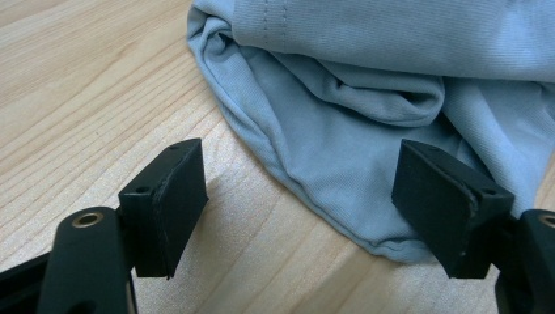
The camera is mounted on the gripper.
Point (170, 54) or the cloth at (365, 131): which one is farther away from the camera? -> point (170, 54)
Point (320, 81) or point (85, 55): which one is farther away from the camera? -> point (85, 55)
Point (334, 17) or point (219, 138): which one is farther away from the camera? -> point (219, 138)
